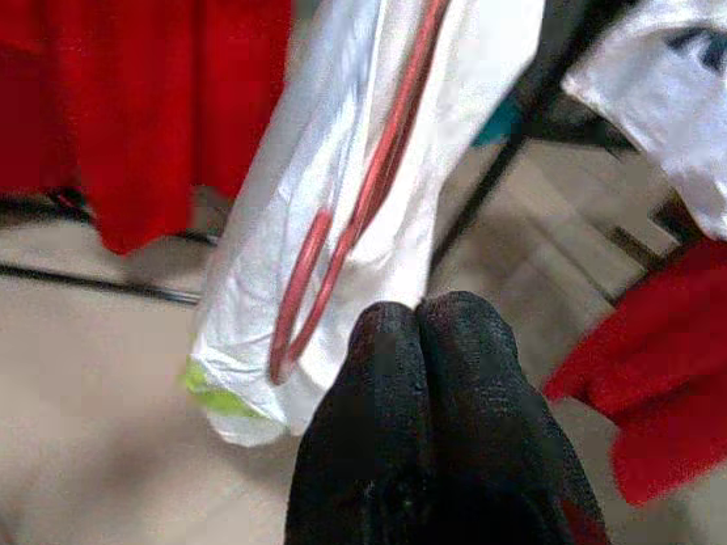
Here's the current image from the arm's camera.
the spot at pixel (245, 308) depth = 0.29 meters
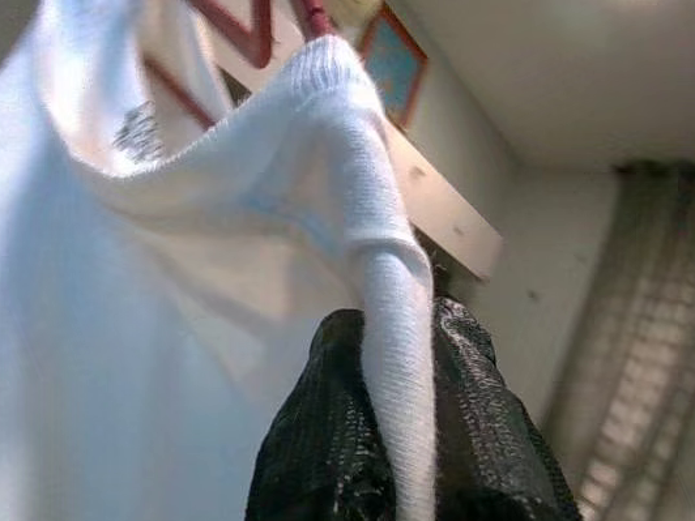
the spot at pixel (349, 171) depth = 0.08 meters
